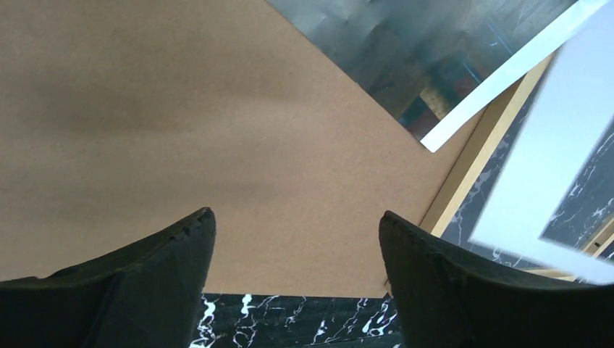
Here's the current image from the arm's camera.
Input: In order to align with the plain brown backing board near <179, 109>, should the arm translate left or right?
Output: left
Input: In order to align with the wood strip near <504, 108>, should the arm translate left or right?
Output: right
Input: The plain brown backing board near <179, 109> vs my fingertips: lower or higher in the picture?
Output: higher
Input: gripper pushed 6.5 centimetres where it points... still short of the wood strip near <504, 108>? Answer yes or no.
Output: yes
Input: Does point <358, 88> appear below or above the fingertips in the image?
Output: above
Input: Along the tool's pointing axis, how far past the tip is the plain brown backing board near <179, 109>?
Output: 6.4 centimetres
